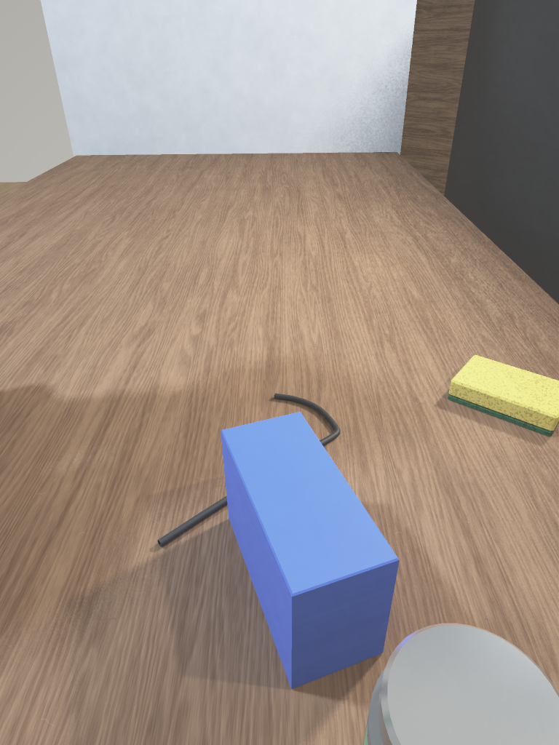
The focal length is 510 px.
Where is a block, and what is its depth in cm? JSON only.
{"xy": [307, 548], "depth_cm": 28.3}
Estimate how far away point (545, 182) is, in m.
1.187
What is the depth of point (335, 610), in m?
0.280
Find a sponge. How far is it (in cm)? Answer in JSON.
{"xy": [508, 393], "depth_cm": 52.3}
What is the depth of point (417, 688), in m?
0.176
